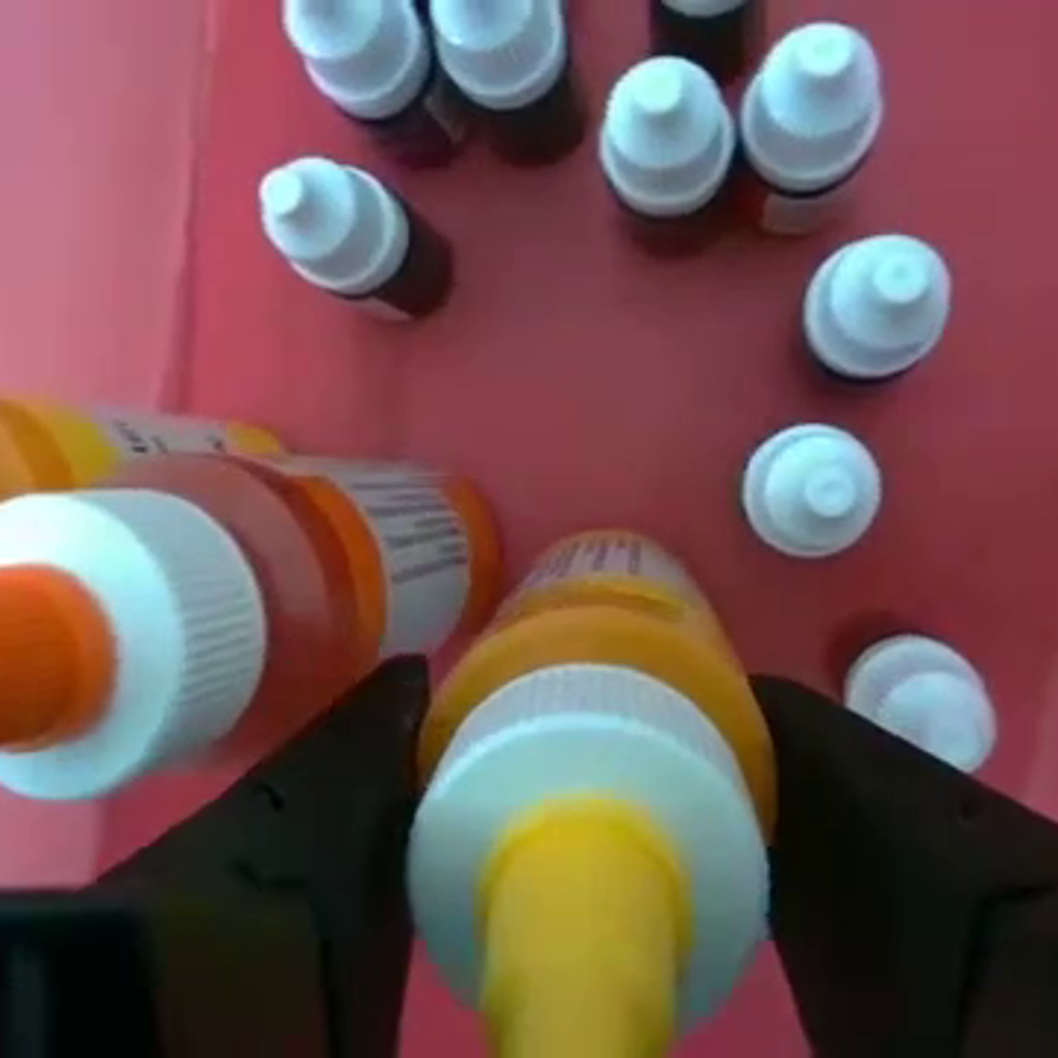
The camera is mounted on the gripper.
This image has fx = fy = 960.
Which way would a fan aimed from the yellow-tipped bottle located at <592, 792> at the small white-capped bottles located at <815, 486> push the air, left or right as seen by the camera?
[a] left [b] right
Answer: [b]
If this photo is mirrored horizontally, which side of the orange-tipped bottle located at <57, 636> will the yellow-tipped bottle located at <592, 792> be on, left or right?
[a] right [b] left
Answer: [b]
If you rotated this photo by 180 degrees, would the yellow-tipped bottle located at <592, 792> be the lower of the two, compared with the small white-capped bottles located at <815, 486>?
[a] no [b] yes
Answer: [a]
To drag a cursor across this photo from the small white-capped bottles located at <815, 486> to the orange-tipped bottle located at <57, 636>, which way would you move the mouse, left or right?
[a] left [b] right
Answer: [a]
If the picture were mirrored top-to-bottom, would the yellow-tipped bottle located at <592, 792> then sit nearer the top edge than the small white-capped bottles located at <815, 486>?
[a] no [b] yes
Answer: [b]
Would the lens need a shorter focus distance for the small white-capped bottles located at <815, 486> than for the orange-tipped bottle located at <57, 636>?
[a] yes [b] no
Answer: [b]
